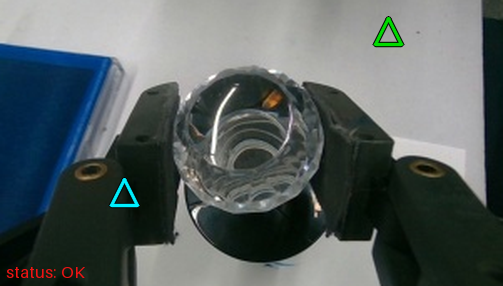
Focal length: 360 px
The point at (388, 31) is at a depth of 20.7 cm.
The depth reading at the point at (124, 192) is 6.9 cm.
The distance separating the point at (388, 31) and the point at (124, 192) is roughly 18.6 cm.
